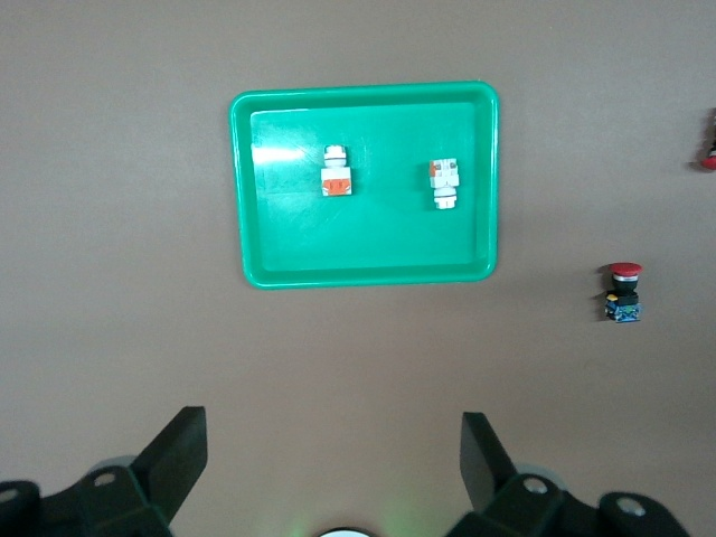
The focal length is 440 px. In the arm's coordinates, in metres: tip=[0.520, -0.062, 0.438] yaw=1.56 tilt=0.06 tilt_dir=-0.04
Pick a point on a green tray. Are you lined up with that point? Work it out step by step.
Green tray: at (382, 235)
Spot straight below the gripper: (354, 270)
Gap right in the image ≈ 0.038 m
Gap up in the image ≈ 0.046 m
Image right, in the arm's axes = (cos(yaw), sin(yaw)) = (cos(1.56), sin(1.56)) = (0.011, 1.000)
Image up, in the arm's axes = (-sin(yaw), cos(yaw)) = (-1.000, 0.011)
Move = gap right · image right + gap up · image up = 0.038 · (0.011, 1.000) + 0.046 · (-1.000, 0.011) = (-0.046, 0.039) m
Target = tip + move = (0.520, -0.062) + (-0.046, 0.039) = (0.474, -0.023) m
Distance to move = √((-0.046)² + 0.039²) = 0.060 m
Lined up (within 0.02 m)? 0.060 ≥ 0.02, so no
